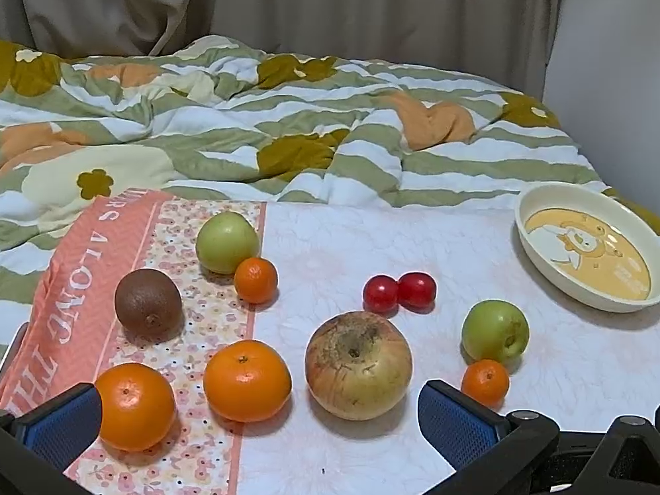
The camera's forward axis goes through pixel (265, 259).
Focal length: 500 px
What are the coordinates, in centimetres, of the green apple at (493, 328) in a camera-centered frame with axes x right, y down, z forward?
(16.9, 3.9, 33.1)
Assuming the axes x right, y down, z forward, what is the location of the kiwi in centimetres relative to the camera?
(-8.4, 2.2, 36.2)
